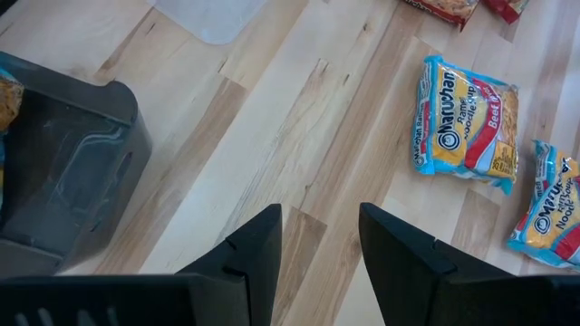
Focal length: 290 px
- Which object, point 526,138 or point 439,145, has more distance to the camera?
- point 526,138
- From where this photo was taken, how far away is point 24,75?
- 22.7 cm
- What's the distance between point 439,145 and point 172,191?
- 26.6 cm
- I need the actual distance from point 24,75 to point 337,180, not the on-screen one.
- 28.0 cm
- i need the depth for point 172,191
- 26.7 cm
